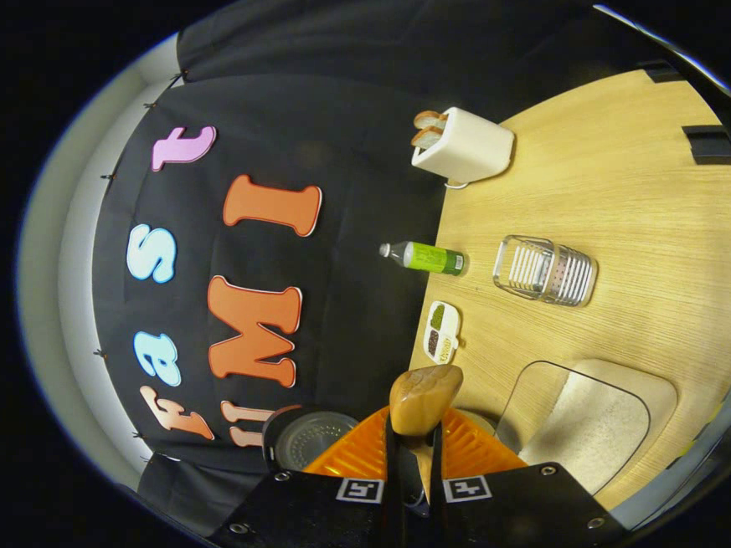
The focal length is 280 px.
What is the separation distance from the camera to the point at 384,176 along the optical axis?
790 mm

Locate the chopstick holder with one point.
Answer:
[546, 270]

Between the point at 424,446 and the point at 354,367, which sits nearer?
the point at 424,446

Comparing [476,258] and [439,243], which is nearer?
[476,258]

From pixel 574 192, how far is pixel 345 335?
2.455 ft

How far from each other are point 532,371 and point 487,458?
1.169 feet

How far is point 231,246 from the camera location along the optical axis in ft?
2.41

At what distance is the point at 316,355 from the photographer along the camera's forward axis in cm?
81.2

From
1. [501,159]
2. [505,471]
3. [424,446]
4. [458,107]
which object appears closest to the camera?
[505,471]

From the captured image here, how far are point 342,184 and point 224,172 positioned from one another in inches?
15.25

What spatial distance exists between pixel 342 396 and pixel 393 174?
856mm

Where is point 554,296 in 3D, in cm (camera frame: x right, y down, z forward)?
(21.9, 2.8, 25.4)

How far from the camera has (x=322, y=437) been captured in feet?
1.30

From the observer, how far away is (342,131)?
2.433 ft

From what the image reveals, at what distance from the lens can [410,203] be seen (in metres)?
0.82

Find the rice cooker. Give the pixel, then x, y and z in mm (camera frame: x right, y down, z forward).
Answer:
(307, 436), at (-116, 318, 384)

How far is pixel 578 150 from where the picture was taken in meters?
0.28

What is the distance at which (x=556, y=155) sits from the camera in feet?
1.11

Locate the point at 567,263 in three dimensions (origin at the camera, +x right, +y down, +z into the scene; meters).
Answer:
(0.228, -0.018, 0.242)

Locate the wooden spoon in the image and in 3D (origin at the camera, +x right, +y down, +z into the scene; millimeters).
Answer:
[423, 399], at (21, 56, 93)
